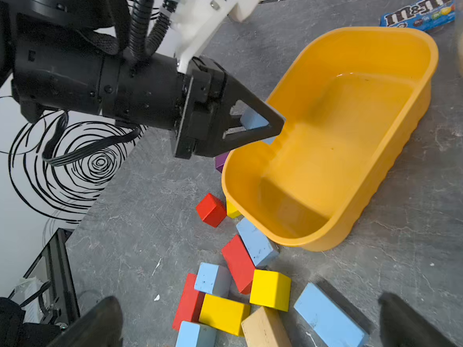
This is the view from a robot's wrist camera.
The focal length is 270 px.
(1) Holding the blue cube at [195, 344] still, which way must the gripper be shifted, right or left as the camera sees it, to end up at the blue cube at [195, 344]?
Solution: left
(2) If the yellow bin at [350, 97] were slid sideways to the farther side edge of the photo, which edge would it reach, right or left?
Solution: left
